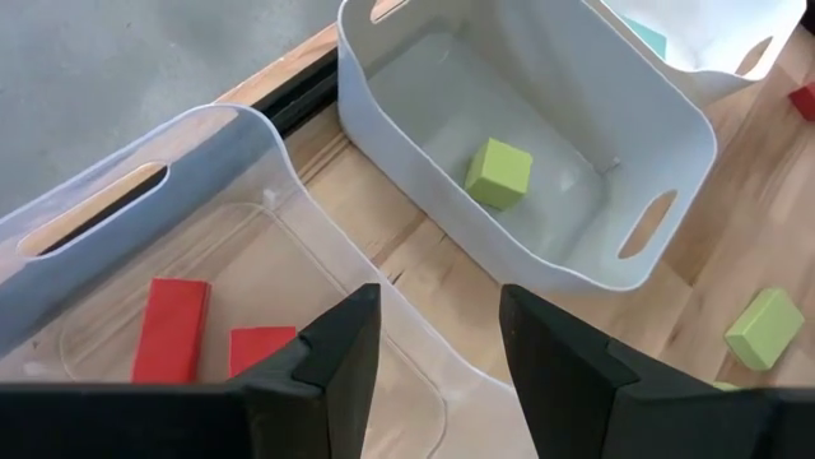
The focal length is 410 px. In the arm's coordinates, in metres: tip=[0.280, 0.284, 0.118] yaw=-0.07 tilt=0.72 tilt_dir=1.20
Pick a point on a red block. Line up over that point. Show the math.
Red block: at (166, 365)
Going straight down, the gripper lands at: (370, 343)
Gap right in the picture ≈ -0.097 m
Gap up in the picture ≈ -0.013 m
Picture right, in the arm's axes = (cos(yaw), sin(yaw)) = (cos(-0.07), sin(-0.07)) = (0.998, -0.070)
Picture up, in the arm's axes = (-sin(yaw), cos(yaw)) = (0.070, 0.998)
Move = gap right * picture right + gap up * picture up = -0.097 * (0.998, -0.070) + (-0.013) * (0.070, 0.998) = (-0.098, -0.006) m
New position = tip + move = (0.280, 0.284) + (-0.098, -0.006) = (0.182, 0.278) m
Length of the move = sqrt((-0.098)^2 + (-0.006)^2) = 0.098 m
Already lined up (within 0.02 m)? 0.098 >= 0.02, so no
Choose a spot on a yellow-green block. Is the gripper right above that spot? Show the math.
Yellow-green block: at (759, 335)
Going straight down, the gripper lands at: (370, 343)
Gap right in the picture ≈ 0.278 m
Gap up in the picture ≈ 0.008 m
Picture right, in the arm's axes = (cos(yaw), sin(yaw)) = (cos(-0.07), sin(-0.07)) = (0.998, -0.070)
Picture up, in the arm's axes = (-sin(yaw), cos(yaw)) = (0.070, 0.998)
Move = gap right * picture right + gap up * picture up = 0.278 * (0.998, -0.070) + 0.008 * (0.070, 0.998) = (0.278, -0.011) m
New position = tip + move = (0.280, 0.284) + (0.278, -0.011) = (0.558, 0.273) m
Length of the move = sqrt(0.278^2 + (-0.011)^2) = 0.278 m
Lined up (within 0.02 m)? 0.278 >= 0.02, so no
